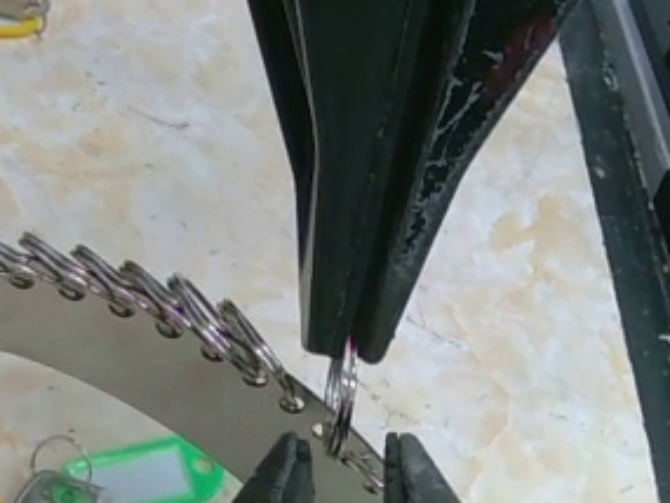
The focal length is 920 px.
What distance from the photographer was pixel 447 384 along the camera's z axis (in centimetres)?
30.7

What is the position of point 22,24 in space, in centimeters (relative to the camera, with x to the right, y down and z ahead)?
(-13.4, -9.6, 40.4)

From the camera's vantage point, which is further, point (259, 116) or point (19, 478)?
point (259, 116)

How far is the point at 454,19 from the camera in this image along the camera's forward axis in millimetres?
111

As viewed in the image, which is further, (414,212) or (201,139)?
(201,139)

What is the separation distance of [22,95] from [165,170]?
0.07 meters

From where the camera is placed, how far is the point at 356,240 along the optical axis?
130mm

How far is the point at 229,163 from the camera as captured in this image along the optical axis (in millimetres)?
367

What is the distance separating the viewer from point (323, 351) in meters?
0.14

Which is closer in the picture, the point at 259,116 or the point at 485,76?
the point at 485,76

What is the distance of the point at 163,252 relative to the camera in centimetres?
32.4

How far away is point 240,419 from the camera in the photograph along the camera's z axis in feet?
0.50

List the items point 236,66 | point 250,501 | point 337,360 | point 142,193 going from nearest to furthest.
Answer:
point 250,501
point 337,360
point 142,193
point 236,66

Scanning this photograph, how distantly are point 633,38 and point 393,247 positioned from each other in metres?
0.44

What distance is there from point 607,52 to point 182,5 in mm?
248

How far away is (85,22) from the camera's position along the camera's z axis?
41.8cm

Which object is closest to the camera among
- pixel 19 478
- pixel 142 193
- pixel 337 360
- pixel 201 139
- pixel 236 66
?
pixel 337 360

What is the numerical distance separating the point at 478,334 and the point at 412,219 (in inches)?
8.15

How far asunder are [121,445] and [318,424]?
0.421 feet

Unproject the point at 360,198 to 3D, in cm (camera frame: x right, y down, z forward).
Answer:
(0.3, -0.7, 12.6)

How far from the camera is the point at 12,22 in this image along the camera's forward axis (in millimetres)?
404

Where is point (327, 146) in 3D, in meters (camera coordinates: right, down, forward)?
(-0.001, -0.013, 0.122)

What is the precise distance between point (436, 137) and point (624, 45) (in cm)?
44.6
